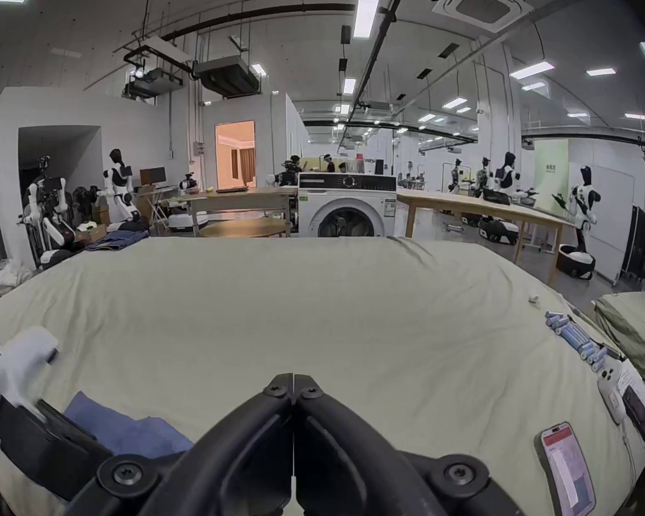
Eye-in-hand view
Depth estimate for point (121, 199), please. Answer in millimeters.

Roughly 2736 millimeters from the viewpoint.

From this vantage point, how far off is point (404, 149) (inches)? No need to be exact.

278 inches from the camera.

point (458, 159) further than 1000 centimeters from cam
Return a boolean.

False

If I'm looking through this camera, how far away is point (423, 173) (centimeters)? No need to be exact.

Estimated at 693 centimeters.

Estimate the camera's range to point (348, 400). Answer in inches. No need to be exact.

It's 10 inches away.

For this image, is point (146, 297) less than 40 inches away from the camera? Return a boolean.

True

